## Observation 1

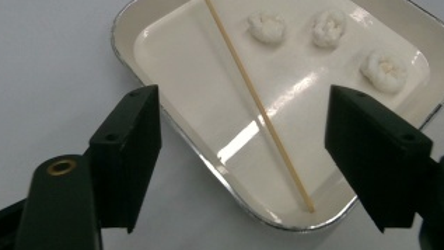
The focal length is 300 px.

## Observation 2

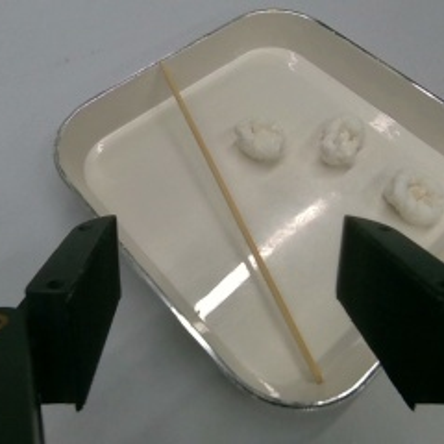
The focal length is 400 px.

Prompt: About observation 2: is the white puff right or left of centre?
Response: right

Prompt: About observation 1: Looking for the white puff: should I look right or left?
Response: right

